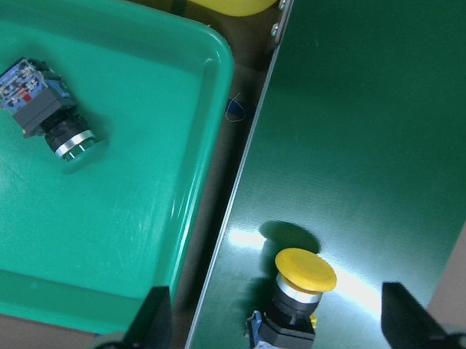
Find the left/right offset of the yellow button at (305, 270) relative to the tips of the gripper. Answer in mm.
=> Maybe 24 millimeters right.
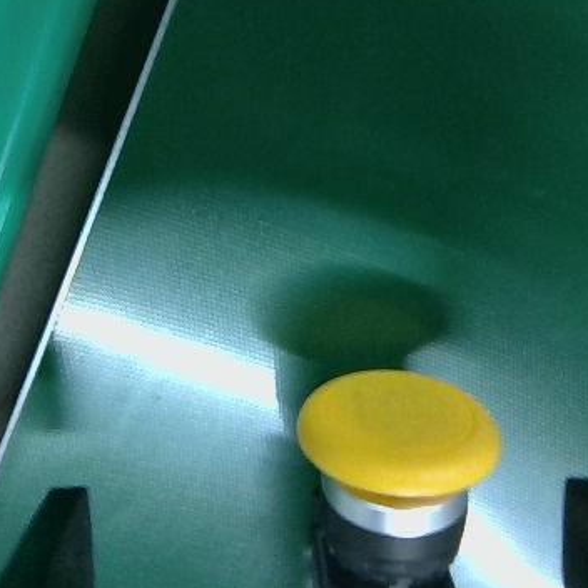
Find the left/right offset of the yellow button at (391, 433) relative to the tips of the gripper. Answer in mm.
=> Maybe 12 millimeters right.
